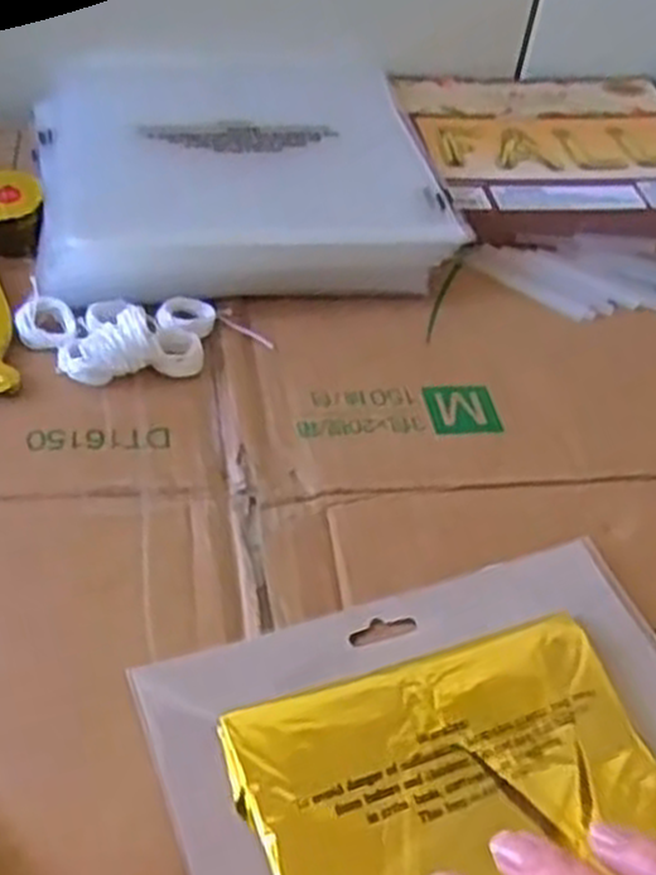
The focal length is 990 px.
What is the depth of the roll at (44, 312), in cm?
48.4
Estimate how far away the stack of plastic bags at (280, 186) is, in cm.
59.8
